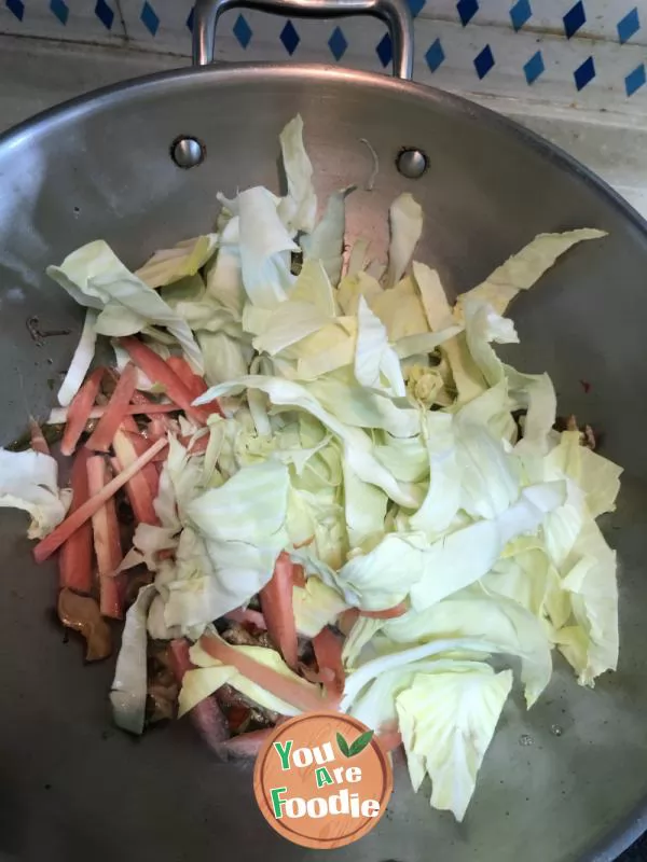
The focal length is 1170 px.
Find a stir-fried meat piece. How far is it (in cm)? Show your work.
Pixel: (85, 623)
Endpoints: (63, 589), (108, 655)
Size in pixels = √((108 - 63)² + (655 - 589)²) = 80 px
Real size ≈ 3.0 cm
Distance from the camera = focal length · real size / size in pixels = 1170 · 3.0 / 80 = 43.9 cm
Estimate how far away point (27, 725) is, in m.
0.426
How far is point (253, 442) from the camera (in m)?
0.436
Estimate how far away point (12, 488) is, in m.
0.448
